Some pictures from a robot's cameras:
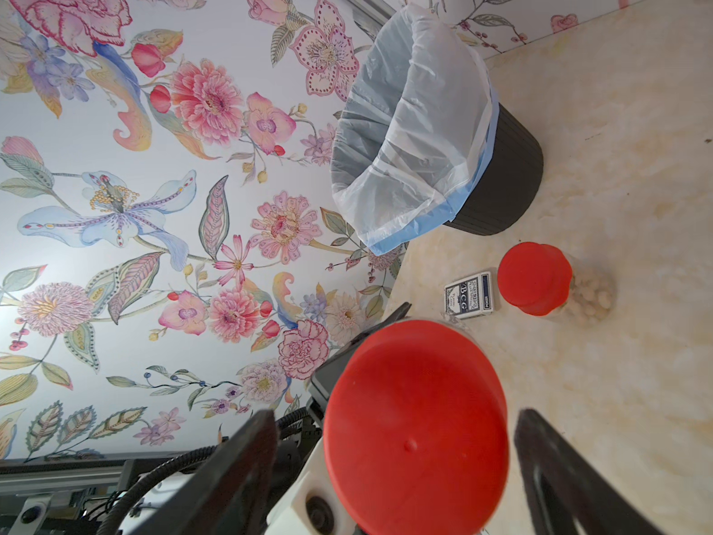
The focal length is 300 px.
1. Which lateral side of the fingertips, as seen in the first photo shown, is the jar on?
Right
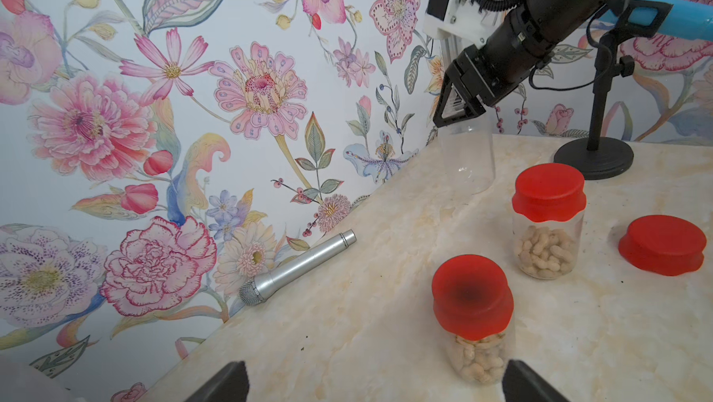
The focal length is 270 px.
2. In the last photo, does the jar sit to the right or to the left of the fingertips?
Right
